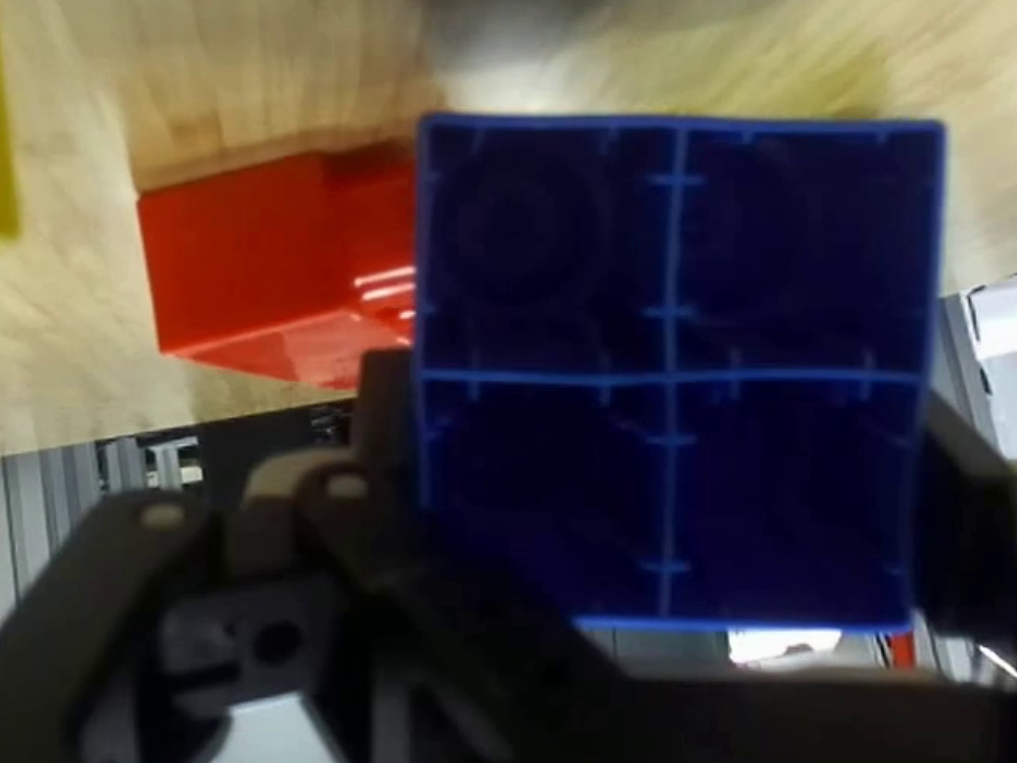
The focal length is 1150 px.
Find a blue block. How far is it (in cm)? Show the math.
Pixel: (674, 286)
Edges: (418, 367), (925, 377)
Size in the image = sqrt((925 - 418)^2 + (377 - 367)^2) = 507 px
True size: about 5.8 cm
Depth = focal length * true size / size in the image = 1150 * 5.8 / 507 = 13.2 cm
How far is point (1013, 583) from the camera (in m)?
0.101
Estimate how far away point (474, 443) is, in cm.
14.0
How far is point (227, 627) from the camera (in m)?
0.112
